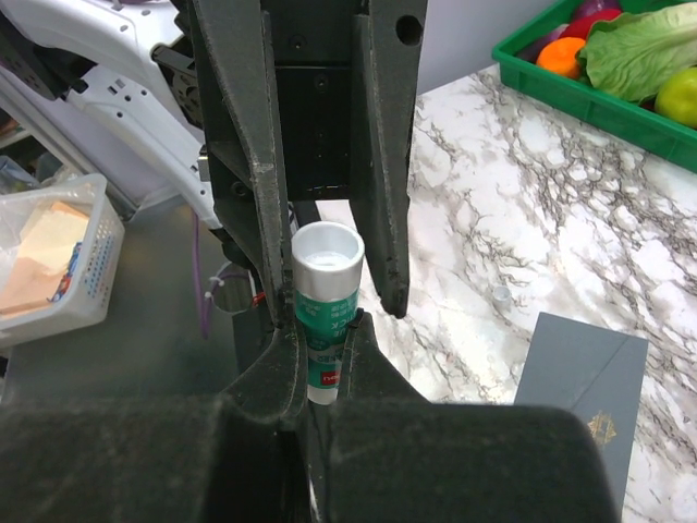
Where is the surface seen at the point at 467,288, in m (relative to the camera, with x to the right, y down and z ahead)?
(0.146, 0.031, 0.538)

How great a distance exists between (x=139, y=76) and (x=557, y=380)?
0.477 meters

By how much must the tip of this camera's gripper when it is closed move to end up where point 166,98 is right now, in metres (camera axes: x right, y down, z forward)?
(-0.126, -0.137, 0.153)

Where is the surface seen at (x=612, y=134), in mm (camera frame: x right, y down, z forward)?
(375, -186, 608)

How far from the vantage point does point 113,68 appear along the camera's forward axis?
325 millimetres

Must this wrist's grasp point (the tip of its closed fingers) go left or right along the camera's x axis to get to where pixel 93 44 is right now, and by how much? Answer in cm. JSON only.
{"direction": "left", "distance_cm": 18.5}

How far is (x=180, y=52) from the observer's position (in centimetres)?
27.7

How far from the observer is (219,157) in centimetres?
15.2

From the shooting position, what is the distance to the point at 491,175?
625 millimetres

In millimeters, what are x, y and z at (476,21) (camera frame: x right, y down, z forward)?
(214, -415, 726)

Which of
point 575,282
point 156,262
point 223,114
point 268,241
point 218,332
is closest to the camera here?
point 268,241

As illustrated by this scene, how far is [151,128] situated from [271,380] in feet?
1.409

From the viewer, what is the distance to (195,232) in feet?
2.247

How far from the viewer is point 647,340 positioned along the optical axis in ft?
1.479

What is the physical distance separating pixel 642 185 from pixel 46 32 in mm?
663

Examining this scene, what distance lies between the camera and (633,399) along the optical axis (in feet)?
1.394

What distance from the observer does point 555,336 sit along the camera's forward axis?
47.8cm

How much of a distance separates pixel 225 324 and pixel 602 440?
1.540 feet

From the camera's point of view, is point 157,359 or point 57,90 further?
point 157,359

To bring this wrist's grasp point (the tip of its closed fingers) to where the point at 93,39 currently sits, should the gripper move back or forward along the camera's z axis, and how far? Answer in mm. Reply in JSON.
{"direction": "forward", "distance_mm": 160}

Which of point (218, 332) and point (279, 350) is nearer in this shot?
point (279, 350)

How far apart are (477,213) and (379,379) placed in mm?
546

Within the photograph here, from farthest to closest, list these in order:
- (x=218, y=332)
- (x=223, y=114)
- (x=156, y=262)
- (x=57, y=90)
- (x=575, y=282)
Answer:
(x=156, y=262) → (x=218, y=332) → (x=575, y=282) → (x=57, y=90) → (x=223, y=114)

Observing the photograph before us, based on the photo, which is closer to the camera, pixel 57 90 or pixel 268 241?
pixel 268 241

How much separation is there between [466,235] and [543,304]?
0.446ft

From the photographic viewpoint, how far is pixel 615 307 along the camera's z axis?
0.478 meters

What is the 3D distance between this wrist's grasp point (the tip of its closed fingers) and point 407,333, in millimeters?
390
